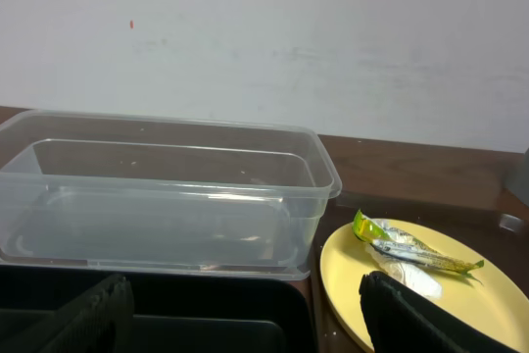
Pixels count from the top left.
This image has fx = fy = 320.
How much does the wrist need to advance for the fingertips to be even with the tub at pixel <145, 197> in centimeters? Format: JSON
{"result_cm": 15.3}

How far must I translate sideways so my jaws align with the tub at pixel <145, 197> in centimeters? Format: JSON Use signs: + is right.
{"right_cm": -8.0}

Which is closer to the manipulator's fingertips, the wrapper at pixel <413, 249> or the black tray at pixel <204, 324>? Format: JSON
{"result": "black tray"}

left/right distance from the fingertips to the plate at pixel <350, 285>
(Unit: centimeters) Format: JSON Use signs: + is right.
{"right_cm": 10.1}

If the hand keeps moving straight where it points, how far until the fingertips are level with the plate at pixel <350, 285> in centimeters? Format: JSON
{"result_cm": 15.5}

